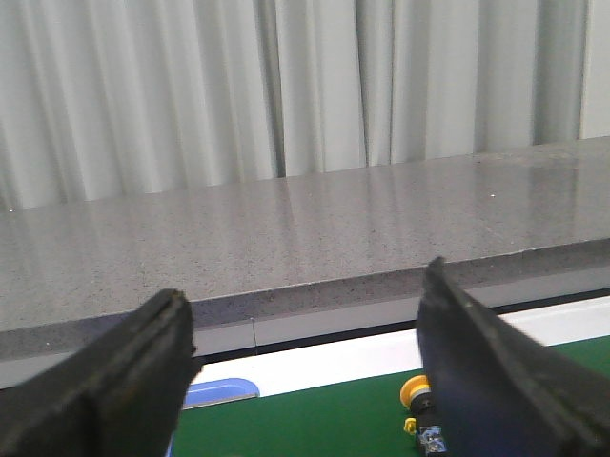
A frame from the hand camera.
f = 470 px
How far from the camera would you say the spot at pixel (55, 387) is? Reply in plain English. I'd say 2.8 in.
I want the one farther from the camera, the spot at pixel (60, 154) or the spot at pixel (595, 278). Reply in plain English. That's the spot at pixel (60, 154).
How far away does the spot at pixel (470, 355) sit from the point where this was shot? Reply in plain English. 3.5 in or so.
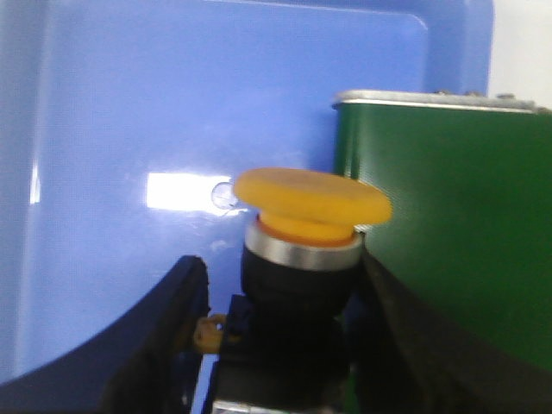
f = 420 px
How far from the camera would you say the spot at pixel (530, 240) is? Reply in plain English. I'd say 7.0 in.
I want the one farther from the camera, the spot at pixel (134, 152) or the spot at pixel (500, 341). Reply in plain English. That's the spot at pixel (134, 152).
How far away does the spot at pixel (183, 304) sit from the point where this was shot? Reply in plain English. 3.8 in or so.
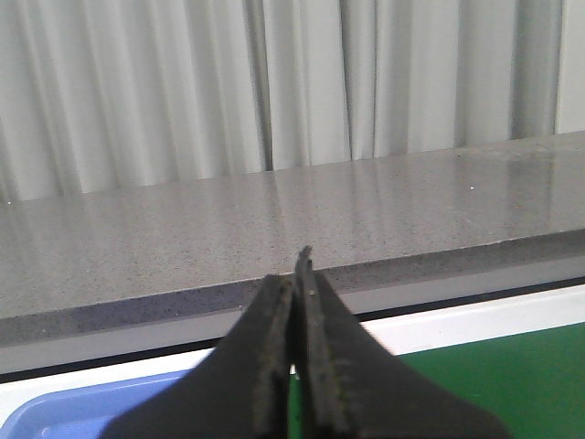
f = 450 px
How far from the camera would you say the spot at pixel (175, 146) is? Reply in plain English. I'd say 47.0 in.
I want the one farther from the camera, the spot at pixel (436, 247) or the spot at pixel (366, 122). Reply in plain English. That's the spot at pixel (366, 122).
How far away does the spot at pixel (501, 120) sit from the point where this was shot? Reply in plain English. 49.9 in or so.
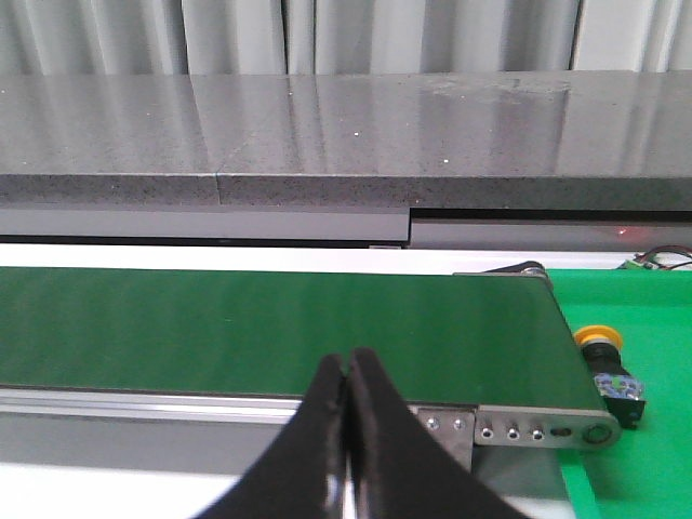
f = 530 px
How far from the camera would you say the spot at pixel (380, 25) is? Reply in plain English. I'd say 44.2 in.
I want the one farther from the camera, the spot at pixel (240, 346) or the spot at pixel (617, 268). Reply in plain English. That's the spot at pixel (617, 268).
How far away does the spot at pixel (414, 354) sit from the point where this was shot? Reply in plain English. 14.2 in or so.
